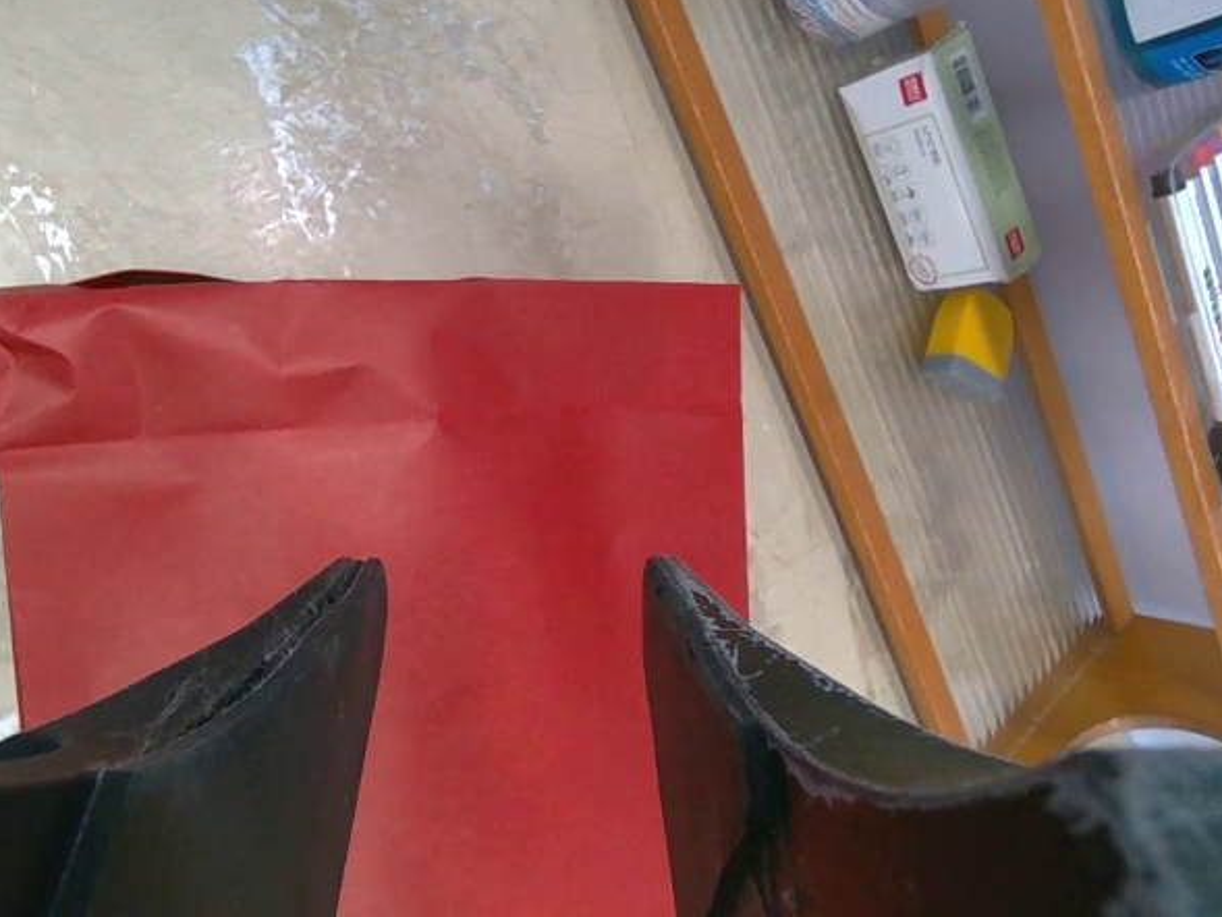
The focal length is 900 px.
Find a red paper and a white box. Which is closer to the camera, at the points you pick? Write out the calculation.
Red paper: pixel (474, 430), depth ≈ 26.9 cm
White box: pixel (920, 106), depth ≈ 40.2 cm
Comparison: 26.9 < 40.2
Answer: red paper
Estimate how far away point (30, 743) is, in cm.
7.2
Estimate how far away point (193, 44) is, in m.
0.307
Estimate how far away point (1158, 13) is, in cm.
30.2
